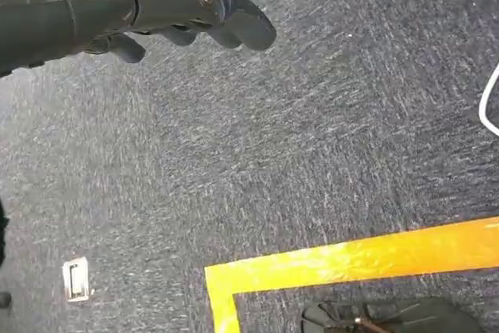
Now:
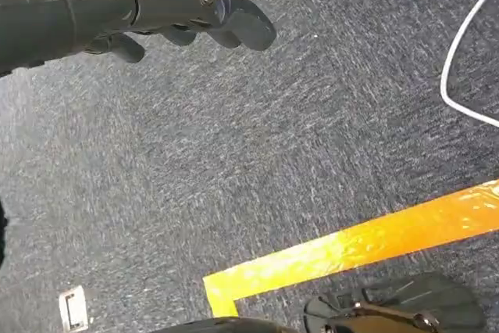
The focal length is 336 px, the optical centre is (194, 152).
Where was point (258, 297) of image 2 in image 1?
[257, 294]
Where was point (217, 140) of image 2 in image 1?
[234, 132]
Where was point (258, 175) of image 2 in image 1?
[271, 173]
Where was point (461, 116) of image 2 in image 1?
[497, 140]
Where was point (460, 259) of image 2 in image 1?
[472, 289]
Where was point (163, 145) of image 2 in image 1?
[178, 130]
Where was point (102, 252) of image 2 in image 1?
[108, 228]
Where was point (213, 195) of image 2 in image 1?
[224, 187]
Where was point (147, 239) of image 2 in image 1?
[153, 222]
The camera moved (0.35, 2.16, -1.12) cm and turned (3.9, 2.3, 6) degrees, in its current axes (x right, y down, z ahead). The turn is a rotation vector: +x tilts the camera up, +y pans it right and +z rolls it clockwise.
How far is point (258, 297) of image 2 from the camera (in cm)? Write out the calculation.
Match in image 1: (257, 294)
Lens distortion: small
Without the rotation = (257, 294) rotated by (-3.9, -2.3, -6) degrees = (261, 314)
Disparity in y = 314 - 297 = 17 px
Pixels from centre = 314 - 152 = 162 px
Depth = (focal length * move down - pixels from centre * move ahead) / disparity = (336 * 2.16 - 162 * (-1.12)) / 17 = (725.76 - (-181.44)) / 17 = 907.2 / 17 = 53.4 cm
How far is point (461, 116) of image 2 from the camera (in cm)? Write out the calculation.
Match in image 1: (497, 140)
Lens distortion: too large to triangulate
Depth: about 41.2 cm
